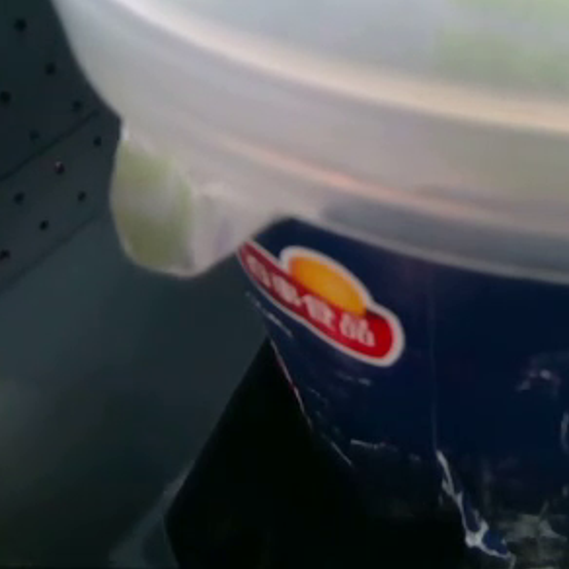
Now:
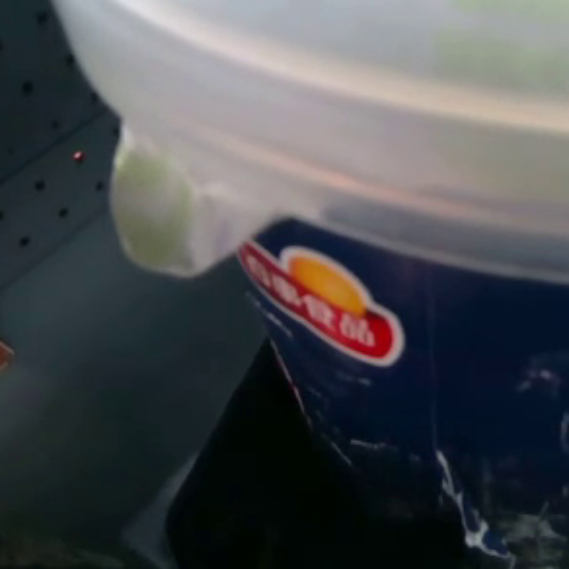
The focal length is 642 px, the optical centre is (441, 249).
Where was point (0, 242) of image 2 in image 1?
out of view
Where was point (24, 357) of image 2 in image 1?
[6, 373]
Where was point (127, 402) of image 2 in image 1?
[113, 418]
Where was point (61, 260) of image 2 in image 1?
[42, 273]
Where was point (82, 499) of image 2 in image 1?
[68, 520]
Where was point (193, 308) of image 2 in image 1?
[179, 321]
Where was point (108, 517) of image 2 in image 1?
[94, 537]
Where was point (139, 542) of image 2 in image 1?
[127, 563]
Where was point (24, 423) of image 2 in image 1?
[6, 442]
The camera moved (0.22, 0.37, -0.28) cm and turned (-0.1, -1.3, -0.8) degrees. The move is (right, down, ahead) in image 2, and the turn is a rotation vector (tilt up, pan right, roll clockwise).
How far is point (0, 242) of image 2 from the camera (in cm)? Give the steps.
Match in image 1: out of view, so can't triangulate
Estimated depth ≈ 33.4 cm
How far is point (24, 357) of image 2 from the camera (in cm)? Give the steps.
Match in image 1: (6, 373)
Lens distortion: small
Without the rotation = (6, 373) rotated by (0.1, 1.3, 0.8) degrees = (25, 364)
Parallax in y = 364 - 357 = 7 px, too small to triangulate
Estimated depth ≈ 32.2 cm
